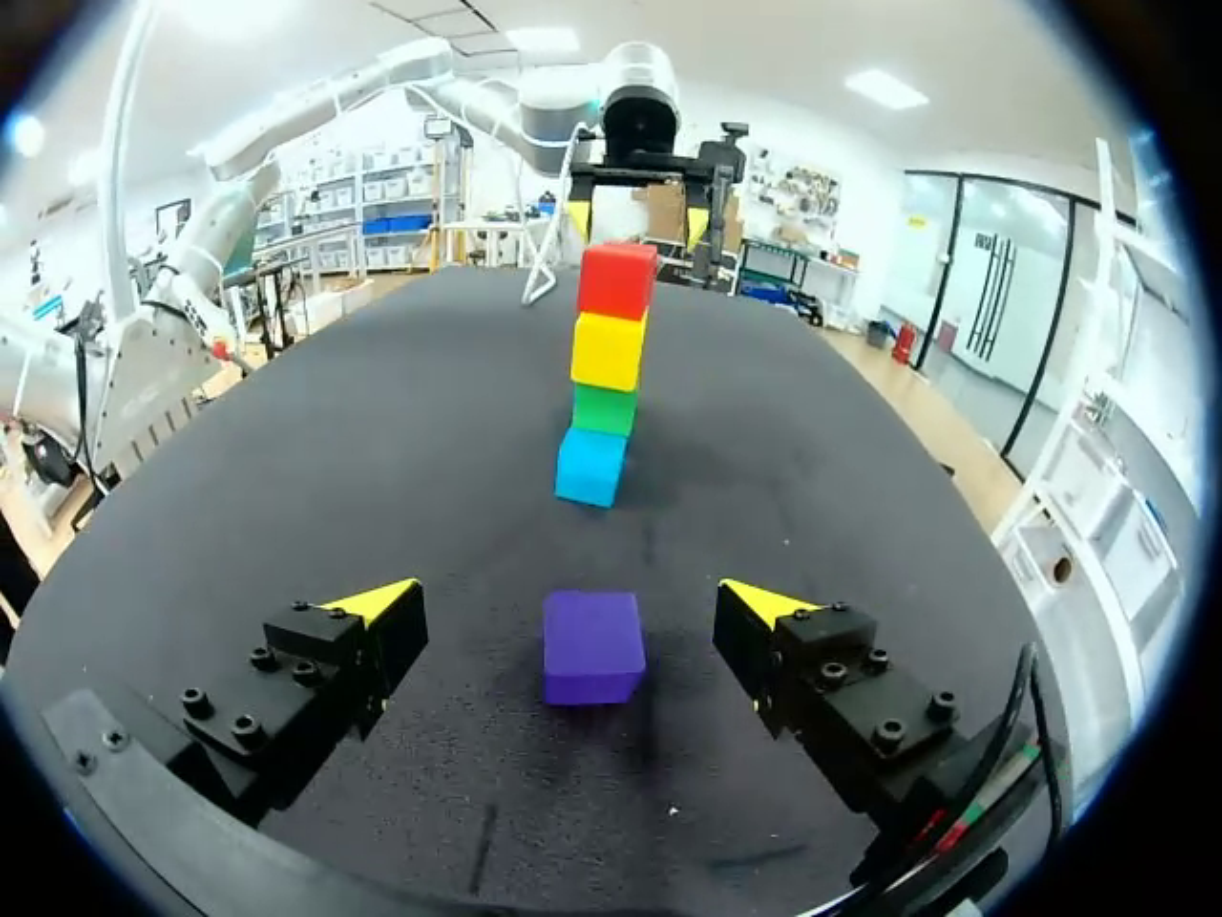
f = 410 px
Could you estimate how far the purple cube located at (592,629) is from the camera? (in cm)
11.4 centimeters
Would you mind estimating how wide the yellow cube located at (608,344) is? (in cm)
3.1 centimeters
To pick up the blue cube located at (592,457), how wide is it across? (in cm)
3.1 centimeters
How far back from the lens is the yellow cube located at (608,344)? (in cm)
17.4 centimeters
